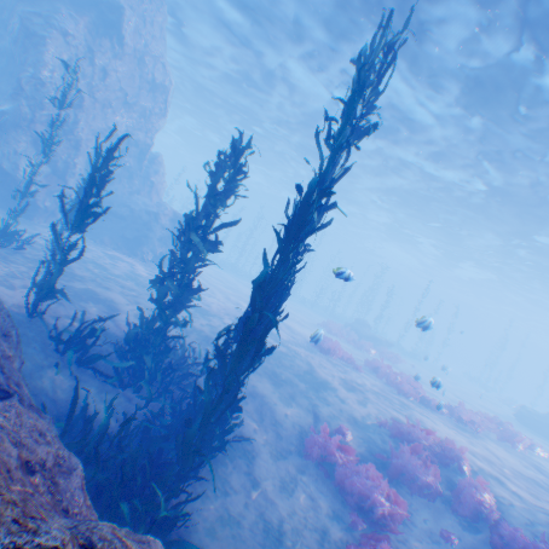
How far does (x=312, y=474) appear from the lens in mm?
9029

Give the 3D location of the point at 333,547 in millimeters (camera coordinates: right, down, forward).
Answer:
(1116, 5062, 7235)

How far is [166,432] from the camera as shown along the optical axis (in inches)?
283

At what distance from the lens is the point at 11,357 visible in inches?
214

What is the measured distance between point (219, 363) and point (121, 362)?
6.34 ft

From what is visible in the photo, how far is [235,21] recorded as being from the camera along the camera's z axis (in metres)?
18.9

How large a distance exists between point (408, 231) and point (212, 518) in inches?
1640

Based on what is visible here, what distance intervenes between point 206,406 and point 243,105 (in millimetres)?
27960

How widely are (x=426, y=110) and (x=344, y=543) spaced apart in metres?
18.1

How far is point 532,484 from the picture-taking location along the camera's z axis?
12.0 metres

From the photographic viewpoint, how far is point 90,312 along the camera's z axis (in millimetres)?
9909

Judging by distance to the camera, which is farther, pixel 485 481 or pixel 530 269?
pixel 530 269

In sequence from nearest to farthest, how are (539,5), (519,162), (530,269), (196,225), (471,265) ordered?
(196,225) → (539,5) → (519,162) → (530,269) → (471,265)

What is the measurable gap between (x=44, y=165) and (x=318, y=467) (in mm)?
10809

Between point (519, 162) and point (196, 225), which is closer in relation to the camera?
point (196, 225)

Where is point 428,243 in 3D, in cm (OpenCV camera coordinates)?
(1841, -368, 4478)

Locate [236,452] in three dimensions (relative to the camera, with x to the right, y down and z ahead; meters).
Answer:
(-0.79, 3.84, 8.49)

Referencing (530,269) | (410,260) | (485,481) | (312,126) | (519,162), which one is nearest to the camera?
(485,481)

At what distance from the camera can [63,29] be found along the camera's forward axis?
1589cm

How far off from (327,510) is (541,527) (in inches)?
212

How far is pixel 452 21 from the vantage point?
1242cm

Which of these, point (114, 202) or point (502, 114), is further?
point (114, 202)

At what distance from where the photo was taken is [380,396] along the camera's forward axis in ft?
48.1
